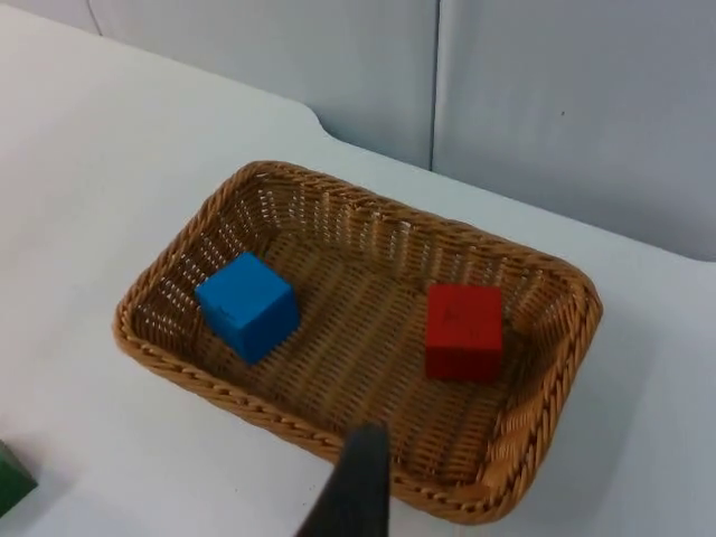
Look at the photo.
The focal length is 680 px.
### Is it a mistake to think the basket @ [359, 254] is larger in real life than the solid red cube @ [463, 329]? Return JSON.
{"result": "no"}

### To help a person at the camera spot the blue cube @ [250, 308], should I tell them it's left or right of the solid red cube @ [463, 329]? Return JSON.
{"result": "left"}

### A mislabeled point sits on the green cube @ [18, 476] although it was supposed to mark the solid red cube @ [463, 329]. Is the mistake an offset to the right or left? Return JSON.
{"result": "left"}

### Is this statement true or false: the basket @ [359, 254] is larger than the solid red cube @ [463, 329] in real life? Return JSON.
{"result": "true"}

